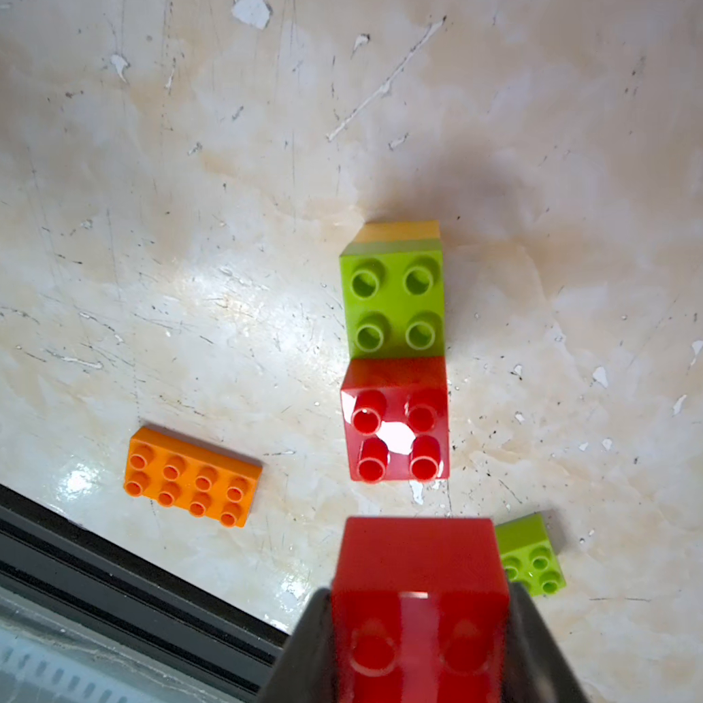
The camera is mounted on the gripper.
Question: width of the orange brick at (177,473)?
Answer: The orange brick at (177,473): about 3.3 centimeters.

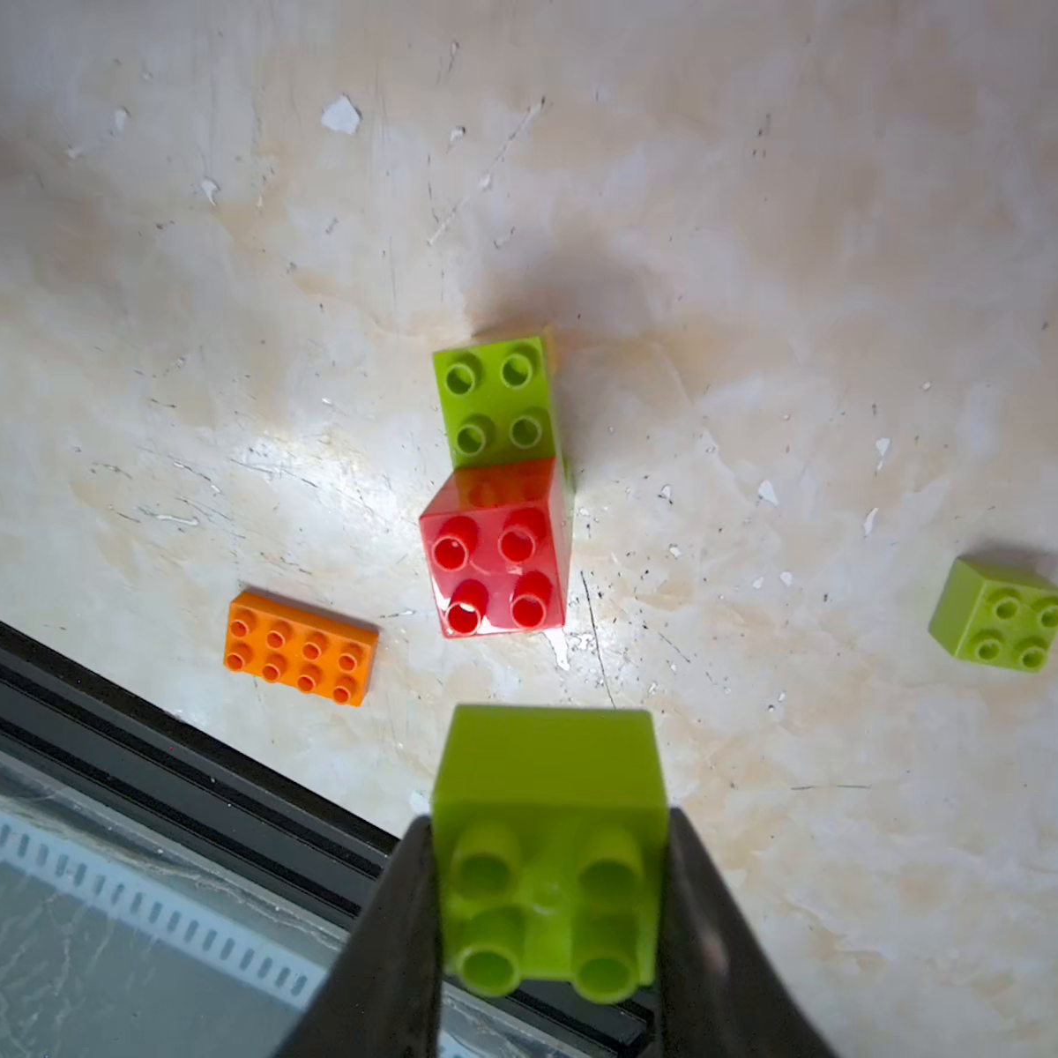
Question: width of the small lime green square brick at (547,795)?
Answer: The small lime green square brick at (547,795): about 3.2 centimeters.

